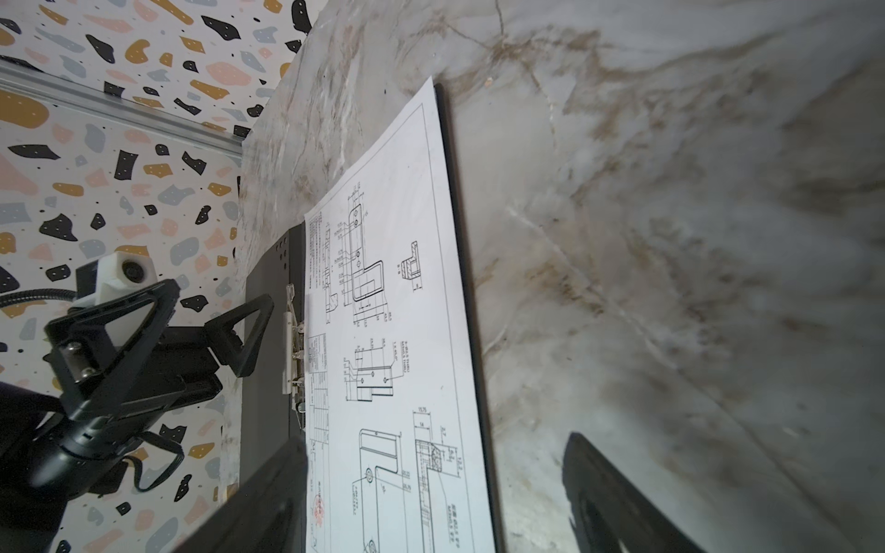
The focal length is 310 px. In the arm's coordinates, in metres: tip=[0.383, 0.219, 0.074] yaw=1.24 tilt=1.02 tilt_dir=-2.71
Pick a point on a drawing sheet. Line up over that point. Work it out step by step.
Drawing sheet: at (398, 486)
Where the gripper would land: (530, 418)
Error right in the picture ≈ -0.092 m
Error up in the picture ≈ -0.052 m
Picture right, in the arm's axes = (cos(yaw), sin(yaw)) = (cos(1.24), sin(1.24)) = (0.325, 0.946)
Picture up, in the arm's axes = (-sin(yaw), cos(yaw)) = (-0.946, 0.325)
Move = error right · picture right + error up · picture up = -0.092 · (0.325, 0.946) + (-0.052) · (-0.946, 0.325) = (0.019, -0.104) m
New position = tip + move = (0.383, 0.219) + (0.019, -0.104) = (0.402, 0.115) m
Distance to move = √(0.019² + (-0.104)²) = 0.106 m
Lined up before moving (within 0.02 m)? 0.106 ≥ 0.02, so no
